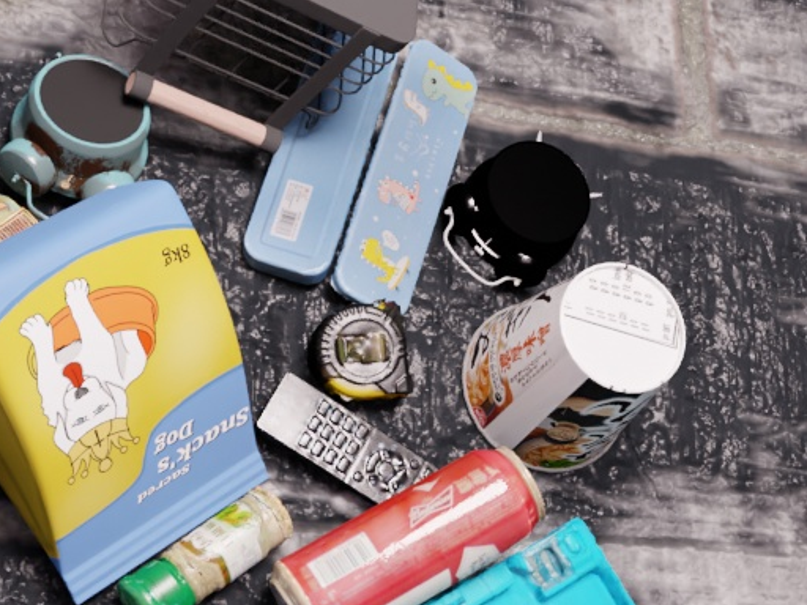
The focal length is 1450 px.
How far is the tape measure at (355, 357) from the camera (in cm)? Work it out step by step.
Edge pixels: (309, 353), (409, 353)
Actual span ≈ 6.6 cm
Apparent span = 409 - 309 = 100 px
Distance = focal length * actual span / apparent span = 1450 * 6.6 / 100 = 95.7 cm
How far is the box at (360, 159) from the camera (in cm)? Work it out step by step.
Edge pixels: (426, 40), (343, 296)
Actual span ≈ 18.5 cm
Apparent span = sqrt((426 - 343)^2 + (296 - 40)^2) = 269 px
Distance = focal length * actual span / apparent span = 1450 * 18.5 / 269 = 99.7 cm
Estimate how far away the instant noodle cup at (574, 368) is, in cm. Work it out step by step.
Edge pixels: (648, 272), (493, 445)
Actual span ≈ 15.3 cm
Apparent span = sqrt((648 - 493)^2 + (445 - 272)^2) = 232 px
Distance = focal length * actual span / apparent span = 1450 * 15.3 / 232 = 95.6 cm
